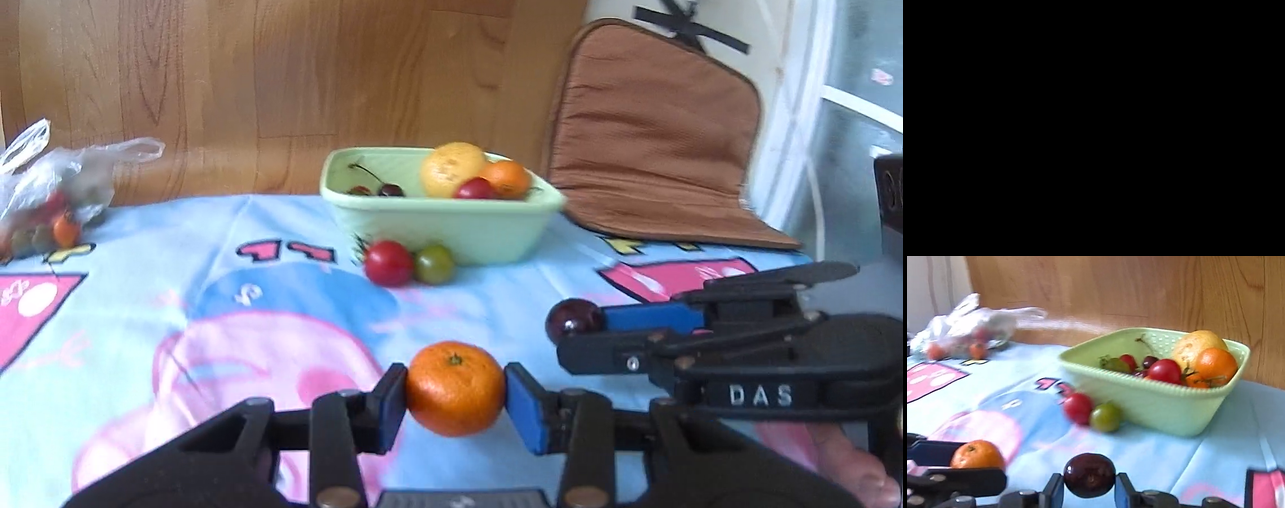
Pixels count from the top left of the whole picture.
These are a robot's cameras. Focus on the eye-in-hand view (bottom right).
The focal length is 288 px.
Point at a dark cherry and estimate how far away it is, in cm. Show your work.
Pixel: (1089, 475)
Opposite edges: (1086, 452), (1092, 498)
Size in the image = sqrt((1092 - 1086)**2 + (498 - 452)**2) = 46 px
True size ~ 2.2 cm
Distance = focal length * true size / size in the image = 288 * 2.2 / 46 = 13.8 cm
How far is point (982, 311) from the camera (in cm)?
49.3
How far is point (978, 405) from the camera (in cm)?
32.4
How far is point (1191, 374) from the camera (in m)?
0.25
